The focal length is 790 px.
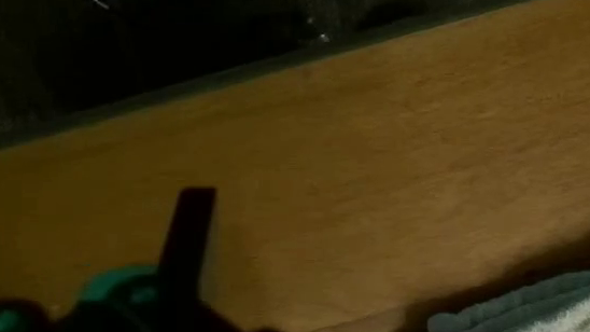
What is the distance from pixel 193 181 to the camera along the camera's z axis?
1.246 ft

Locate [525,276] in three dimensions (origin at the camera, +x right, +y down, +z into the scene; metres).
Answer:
(0.120, 0.057, 0.420)

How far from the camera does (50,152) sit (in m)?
0.367

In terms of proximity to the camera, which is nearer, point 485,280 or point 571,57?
point 571,57

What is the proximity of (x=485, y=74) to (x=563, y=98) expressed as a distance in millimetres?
42

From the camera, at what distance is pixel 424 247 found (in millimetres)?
407

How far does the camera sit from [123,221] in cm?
38.5

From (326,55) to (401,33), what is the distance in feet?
0.117

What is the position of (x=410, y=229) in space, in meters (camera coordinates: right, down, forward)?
(0.058, 0.031, 0.402)

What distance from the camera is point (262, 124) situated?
371 millimetres

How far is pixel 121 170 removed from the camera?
1.227 ft

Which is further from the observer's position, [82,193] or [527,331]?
[527,331]

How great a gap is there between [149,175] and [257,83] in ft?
0.224

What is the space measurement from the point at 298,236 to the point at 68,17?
0.974 meters

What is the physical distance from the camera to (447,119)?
37.9 cm

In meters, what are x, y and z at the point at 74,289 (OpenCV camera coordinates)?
(-0.110, 0.061, 0.398)

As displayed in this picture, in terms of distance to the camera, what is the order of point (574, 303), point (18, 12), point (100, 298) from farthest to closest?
point (18, 12)
point (574, 303)
point (100, 298)

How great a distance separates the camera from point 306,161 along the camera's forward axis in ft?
1.250

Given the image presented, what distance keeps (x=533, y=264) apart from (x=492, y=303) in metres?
0.029

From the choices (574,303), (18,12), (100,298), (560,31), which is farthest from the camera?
(18,12)

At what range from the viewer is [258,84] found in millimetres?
365

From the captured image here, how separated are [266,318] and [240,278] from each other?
28 mm

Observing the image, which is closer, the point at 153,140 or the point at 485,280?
the point at 153,140
